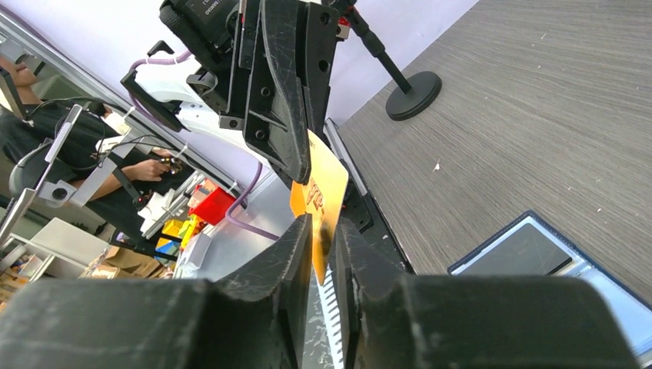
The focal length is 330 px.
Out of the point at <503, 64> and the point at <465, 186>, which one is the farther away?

The point at <503, 64>.

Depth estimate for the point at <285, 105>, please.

Roughly 196 millimeters.

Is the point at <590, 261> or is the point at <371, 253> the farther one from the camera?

The point at <590, 261>.

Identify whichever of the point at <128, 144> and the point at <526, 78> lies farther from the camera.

The point at <128, 144>.

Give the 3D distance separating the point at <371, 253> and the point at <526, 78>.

Roughly 457 millimeters.

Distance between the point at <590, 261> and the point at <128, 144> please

Roughly 813 millimeters.

